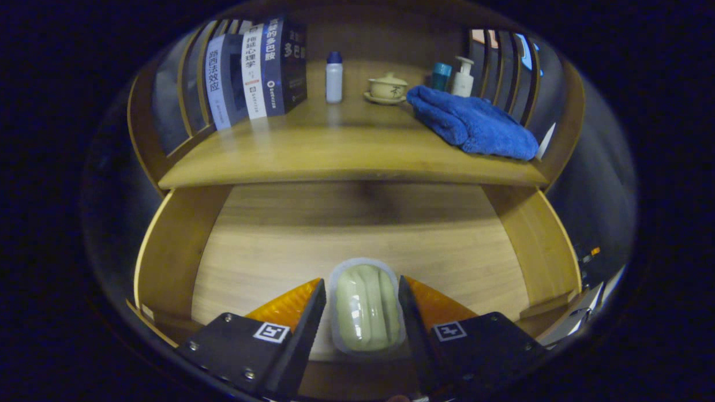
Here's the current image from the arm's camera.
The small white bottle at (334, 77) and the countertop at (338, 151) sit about 22.8 cm from each other.
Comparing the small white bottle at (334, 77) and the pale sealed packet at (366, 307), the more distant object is the small white bottle.
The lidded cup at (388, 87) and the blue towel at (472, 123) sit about 19.9 cm from each other.
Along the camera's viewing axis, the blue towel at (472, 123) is 16.5 cm out.
